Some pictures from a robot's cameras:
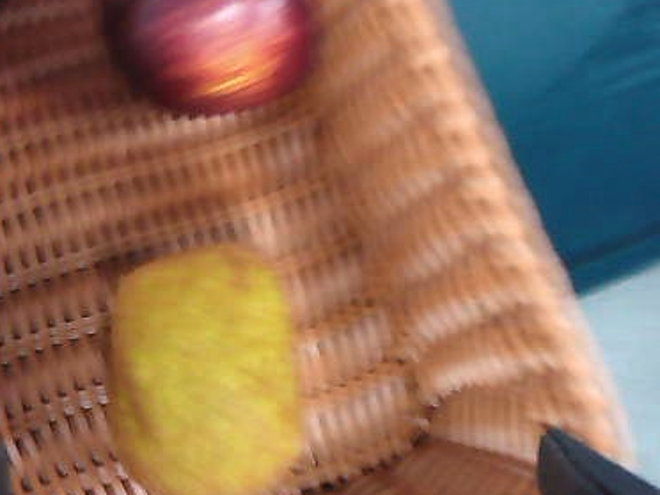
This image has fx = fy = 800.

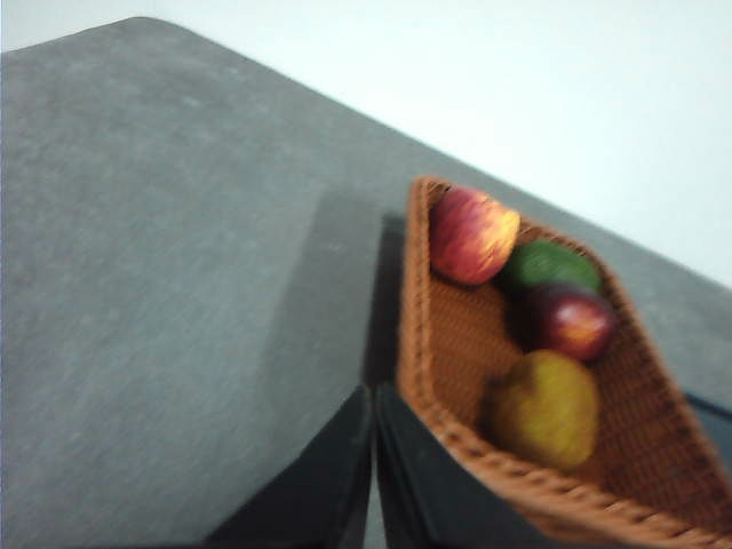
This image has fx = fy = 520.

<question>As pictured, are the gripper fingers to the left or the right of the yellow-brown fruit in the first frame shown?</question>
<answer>right</answer>
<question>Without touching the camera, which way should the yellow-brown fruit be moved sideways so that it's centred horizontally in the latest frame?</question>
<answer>left</answer>
